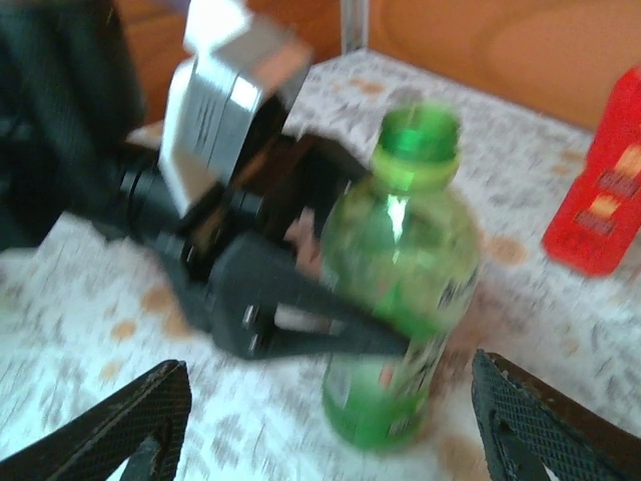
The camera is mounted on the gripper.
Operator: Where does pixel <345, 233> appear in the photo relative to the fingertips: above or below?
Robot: Above.
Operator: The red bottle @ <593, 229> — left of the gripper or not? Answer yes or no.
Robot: No.
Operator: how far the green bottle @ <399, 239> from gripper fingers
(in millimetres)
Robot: 59 mm.
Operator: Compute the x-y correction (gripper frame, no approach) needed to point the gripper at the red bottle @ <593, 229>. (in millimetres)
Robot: 219 mm to the right and 60 mm down.
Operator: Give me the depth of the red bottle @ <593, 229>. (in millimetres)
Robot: 316 mm.
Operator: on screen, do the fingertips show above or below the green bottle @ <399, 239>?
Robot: Below.
